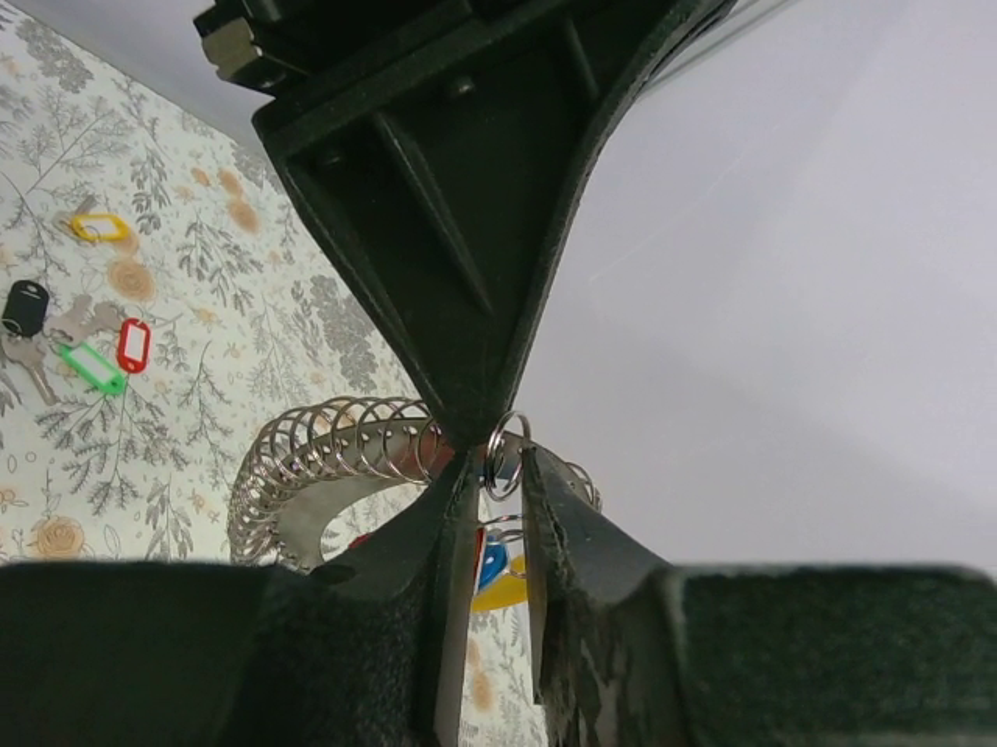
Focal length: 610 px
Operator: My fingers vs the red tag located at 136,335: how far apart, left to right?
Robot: 29.0cm left
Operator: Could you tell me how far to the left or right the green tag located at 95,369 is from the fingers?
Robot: 29.5cm left
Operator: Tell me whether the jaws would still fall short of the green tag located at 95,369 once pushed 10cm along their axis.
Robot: yes
